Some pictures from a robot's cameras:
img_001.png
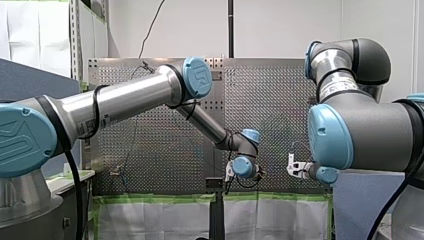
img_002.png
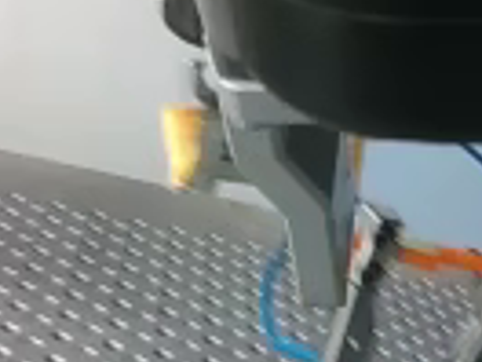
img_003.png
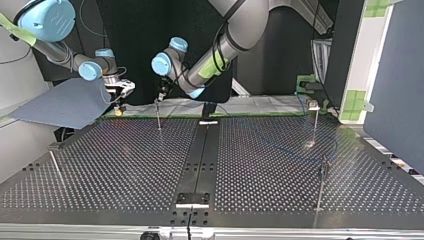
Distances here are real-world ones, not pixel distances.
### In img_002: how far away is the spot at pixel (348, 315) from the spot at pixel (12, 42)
About 95.9 cm

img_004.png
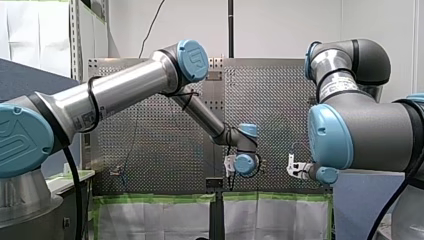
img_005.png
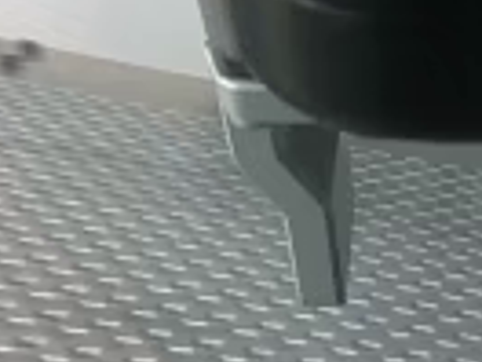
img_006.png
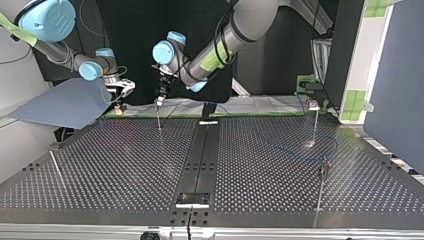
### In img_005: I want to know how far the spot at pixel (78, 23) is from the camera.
About 121.2 cm

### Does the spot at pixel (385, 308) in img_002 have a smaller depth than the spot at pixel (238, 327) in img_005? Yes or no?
No

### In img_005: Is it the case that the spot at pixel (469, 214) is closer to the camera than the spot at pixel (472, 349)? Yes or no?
No

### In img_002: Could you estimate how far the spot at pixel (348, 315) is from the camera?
About 19.1 cm

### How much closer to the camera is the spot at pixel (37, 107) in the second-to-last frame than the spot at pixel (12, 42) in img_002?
47.3 cm

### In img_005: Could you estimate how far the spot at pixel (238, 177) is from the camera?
About 58.1 cm

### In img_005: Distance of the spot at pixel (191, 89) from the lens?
About 69.0 cm

